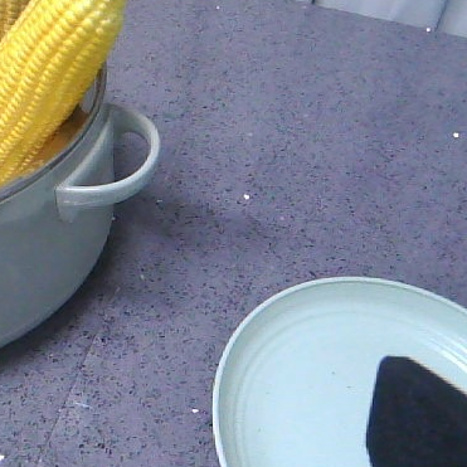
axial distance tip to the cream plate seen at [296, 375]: 22 centimeters
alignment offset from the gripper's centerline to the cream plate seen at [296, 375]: right: 9 centimeters; down: 14 centimeters
